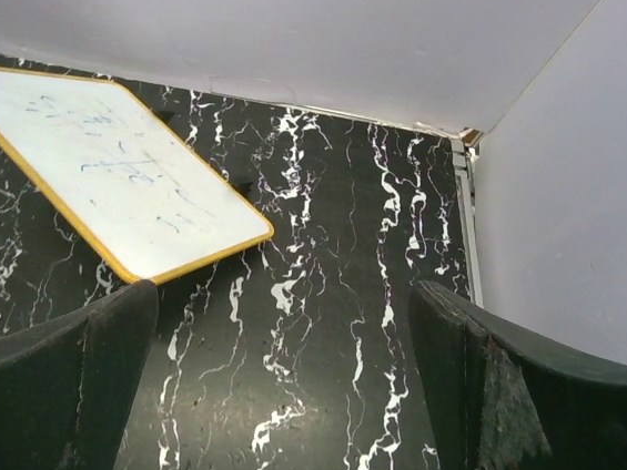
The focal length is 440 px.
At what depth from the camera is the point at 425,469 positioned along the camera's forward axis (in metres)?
0.440

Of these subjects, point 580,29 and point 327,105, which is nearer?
point 580,29

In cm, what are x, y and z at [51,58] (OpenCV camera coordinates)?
(-35.8, -24.2, 58.7)

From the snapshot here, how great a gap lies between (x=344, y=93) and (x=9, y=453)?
62.5 centimetres

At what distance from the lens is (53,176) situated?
358 mm

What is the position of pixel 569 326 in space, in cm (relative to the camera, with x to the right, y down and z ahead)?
(25.9, 9.3, 44.0)

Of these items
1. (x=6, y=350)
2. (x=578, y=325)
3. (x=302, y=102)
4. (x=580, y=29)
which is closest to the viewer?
(x=6, y=350)

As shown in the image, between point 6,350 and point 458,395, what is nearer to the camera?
point 6,350

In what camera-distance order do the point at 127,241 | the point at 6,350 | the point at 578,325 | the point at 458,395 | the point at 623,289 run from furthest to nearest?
the point at 578,325 > the point at 623,289 > the point at 127,241 > the point at 458,395 > the point at 6,350

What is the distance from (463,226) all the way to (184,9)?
1.496ft

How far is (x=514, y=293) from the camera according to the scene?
1.749ft

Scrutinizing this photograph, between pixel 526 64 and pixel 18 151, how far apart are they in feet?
1.938

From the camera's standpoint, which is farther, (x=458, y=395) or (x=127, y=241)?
(x=127, y=241)

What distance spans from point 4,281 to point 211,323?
215 mm

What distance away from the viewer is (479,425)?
0.311 ft

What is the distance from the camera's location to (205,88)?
620mm

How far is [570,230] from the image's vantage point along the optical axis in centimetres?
46.3

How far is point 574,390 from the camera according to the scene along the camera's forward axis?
6.3 centimetres

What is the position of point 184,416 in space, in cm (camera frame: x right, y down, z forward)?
(-12.4, 17.5, 41.6)

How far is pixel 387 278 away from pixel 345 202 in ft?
0.379

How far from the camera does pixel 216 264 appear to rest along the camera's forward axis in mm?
497

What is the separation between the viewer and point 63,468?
0.087 m

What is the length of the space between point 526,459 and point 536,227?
1.635ft
